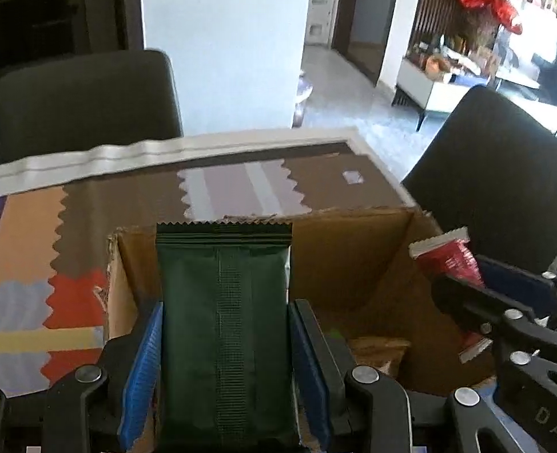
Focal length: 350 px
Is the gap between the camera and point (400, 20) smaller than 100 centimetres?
no
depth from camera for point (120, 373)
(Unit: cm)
7.8 centimetres
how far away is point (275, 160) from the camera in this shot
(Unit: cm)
53.3 centimetres
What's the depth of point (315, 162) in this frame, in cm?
54.2 centimetres
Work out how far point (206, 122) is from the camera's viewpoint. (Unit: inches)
53.1 inches
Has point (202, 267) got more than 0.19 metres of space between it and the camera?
no
